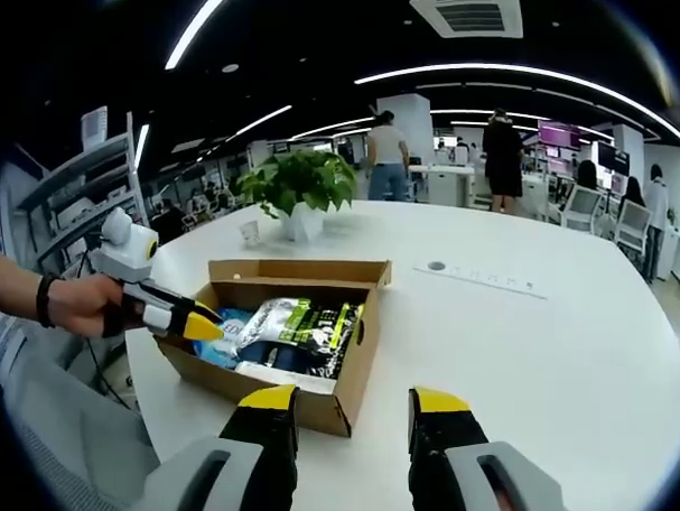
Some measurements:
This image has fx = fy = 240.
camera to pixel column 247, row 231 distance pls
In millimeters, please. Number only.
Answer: 782
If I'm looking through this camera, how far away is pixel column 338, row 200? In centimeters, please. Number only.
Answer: 74.7
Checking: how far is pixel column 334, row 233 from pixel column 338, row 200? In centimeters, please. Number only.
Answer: 11.6
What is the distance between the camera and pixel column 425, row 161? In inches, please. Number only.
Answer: 197.6
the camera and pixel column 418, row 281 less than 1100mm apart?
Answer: yes
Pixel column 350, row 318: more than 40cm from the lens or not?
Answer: no
